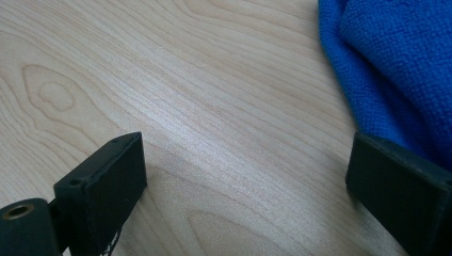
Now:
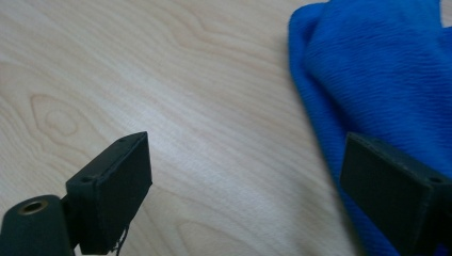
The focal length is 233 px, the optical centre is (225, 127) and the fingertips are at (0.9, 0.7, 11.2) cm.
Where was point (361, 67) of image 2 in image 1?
[421, 27]
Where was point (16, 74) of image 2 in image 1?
[7, 42]
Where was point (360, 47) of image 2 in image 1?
[419, 2]
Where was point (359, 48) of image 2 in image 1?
[418, 4]
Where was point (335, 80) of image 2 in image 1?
[382, 45]
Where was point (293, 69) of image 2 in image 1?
[324, 38]
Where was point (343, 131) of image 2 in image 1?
[387, 109]
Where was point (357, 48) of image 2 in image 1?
[415, 4]
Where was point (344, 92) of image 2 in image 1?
[396, 59]
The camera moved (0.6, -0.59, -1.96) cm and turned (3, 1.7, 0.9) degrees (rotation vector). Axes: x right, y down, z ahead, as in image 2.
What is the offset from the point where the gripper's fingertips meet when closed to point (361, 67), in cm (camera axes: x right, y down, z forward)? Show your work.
In image 1: (421, 27)
Lens distortion: small
Corrected for the turn = (421, 27) rotated by (-3, -1.7, -0.9) degrees = (404, 40)
Parallax in x = 404 − 361 = 43 px
Pixels from centre = 404 − 225 = 179 px
Depth = (focal length × move right − pixels from centre × move ahead) / parallax = (233 × 0.6 − 179 × (-1.96)) / 43 = (139.8 − (-350.84)) / 43 = 490.64 / 43 = 11.4 cm
Right of the camera ≈ 6.8 cm
Down from the camera ≈ -3.0 cm
Offset = (right, down, depth) − fingertips = (6.8, -3.0, 11.4) − (0.9, 0.7, 11.2) = (5.9, -3.7, 0.2) cm
Between the fingers? no
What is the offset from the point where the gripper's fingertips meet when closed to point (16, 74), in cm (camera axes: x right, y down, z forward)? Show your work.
In image 1: (7, 42)
Lens distortion: small
Corrected for the turn = (7, 42) rotated by (-3, -1.7, -0.9) degrees = (-4, 57)
Parallax in x = -4 − 16 = -20 px
Pixels from centre = -4 − 225 = -229 px
Depth = (focal length × move right − pixels from centre × move ahead) / parallax = (233 × 0.6 − (-229) × (-1.96)) / (-20) = (139.8 − 448.84) / (-20) = -309.04 / (-20) = 15.5 cm
Right of the camera ≈ -14.1 cm
Down from the camera ≈ -3.6 cm
Offset = (right, down, depth) − fingertips = (-14.1, -3.6, 15.5) − (0.9, 0.7, 11.2) = (-15.0, -4.3, 4.3) cm
Between the fingers? no
